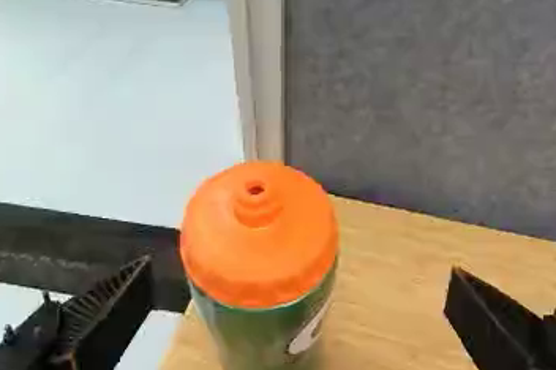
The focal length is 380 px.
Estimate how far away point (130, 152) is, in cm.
147.2
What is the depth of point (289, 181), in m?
0.170
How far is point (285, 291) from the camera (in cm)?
15.6
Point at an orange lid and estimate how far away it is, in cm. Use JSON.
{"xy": [258, 242], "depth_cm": 15.4}
